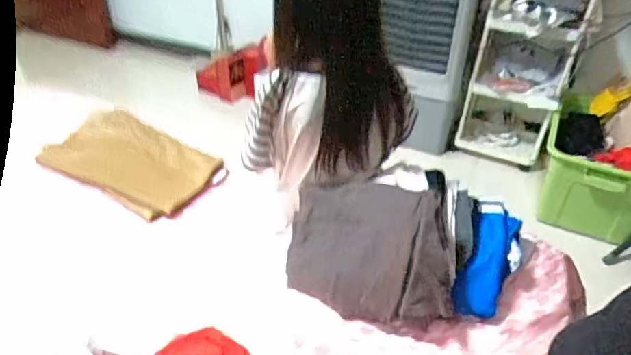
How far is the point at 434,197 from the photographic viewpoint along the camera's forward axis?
841 millimetres

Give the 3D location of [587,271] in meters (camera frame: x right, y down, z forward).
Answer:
(0.994, 0.341, 1.763)

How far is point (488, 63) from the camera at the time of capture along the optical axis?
2.150m

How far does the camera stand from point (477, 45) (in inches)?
81.53

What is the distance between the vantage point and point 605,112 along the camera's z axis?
2009mm

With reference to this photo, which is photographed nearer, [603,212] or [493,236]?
[493,236]

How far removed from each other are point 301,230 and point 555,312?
1.664ft

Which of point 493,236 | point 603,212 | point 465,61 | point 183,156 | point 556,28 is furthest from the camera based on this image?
point 465,61

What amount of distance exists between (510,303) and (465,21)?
134.5 centimetres

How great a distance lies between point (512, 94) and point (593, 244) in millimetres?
683

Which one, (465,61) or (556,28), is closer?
(556,28)

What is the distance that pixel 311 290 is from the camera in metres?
0.922

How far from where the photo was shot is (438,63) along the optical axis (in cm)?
226.7

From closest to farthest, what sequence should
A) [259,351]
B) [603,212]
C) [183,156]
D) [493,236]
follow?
[259,351], [493,236], [183,156], [603,212]

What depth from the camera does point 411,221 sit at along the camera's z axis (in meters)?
0.801

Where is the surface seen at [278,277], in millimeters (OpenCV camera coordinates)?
(-75, 201, 968)

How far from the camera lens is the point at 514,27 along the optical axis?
6.279 feet

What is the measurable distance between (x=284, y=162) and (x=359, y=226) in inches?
8.59

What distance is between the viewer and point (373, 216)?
861mm

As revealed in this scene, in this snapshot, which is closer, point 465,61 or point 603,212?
point 603,212

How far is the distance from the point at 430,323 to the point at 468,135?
6.212ft

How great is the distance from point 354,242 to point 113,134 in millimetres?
812

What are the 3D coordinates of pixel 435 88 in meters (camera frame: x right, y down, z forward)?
(0.561, -0.414, 2.253)
